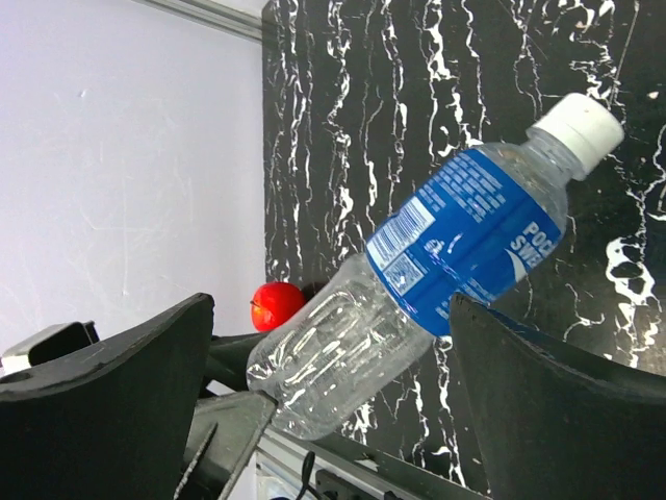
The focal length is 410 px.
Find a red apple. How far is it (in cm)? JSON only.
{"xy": [276, 302], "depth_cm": 54.7}
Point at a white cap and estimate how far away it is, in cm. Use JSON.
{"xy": [579, 122], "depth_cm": 17.7}
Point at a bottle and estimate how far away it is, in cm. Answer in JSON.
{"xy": [486, 218], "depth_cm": 17.5}
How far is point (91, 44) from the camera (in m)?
0.618
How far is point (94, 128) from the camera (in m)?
0.611
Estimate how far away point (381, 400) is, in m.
0.448
